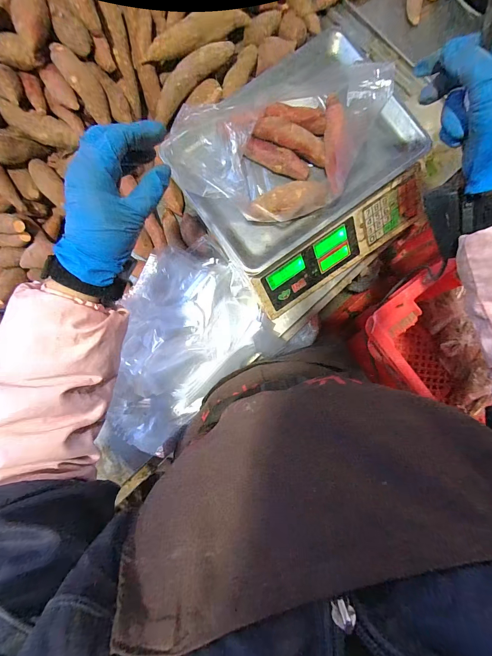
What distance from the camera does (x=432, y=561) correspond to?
0.14 metres

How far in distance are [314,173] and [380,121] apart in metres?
0.11

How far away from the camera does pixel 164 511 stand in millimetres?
200

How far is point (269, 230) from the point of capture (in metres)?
0.44

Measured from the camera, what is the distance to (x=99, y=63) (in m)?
0.41

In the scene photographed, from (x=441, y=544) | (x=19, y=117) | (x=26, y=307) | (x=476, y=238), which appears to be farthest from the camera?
(x=19, y=117)

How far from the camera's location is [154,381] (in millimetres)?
450

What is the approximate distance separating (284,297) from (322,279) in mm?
77

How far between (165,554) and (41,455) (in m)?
0.14

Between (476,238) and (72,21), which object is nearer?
(476,238)

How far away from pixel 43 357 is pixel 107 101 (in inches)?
15.55

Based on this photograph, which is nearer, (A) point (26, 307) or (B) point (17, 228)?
(A) point (26, 307)

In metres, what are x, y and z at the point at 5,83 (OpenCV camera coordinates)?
(-0.323, -0.328, 0.397)

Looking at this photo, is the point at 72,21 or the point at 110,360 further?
the point at 72,21

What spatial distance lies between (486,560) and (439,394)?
28.35 inches

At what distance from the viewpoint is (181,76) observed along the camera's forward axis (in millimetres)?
449

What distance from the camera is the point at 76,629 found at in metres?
0.13

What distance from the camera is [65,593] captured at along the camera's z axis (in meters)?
0.15

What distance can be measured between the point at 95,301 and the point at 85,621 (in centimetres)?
20.9

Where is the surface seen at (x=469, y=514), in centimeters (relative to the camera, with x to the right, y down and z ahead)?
(11.1, 9.3, 14.7)

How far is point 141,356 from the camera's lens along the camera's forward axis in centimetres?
44.6

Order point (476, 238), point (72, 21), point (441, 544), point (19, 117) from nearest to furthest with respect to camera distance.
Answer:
point (441, 544)
point (476, 238)
point (72, 21)
point (19, 117)

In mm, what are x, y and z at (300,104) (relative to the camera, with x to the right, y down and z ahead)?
(77, -316, 418)
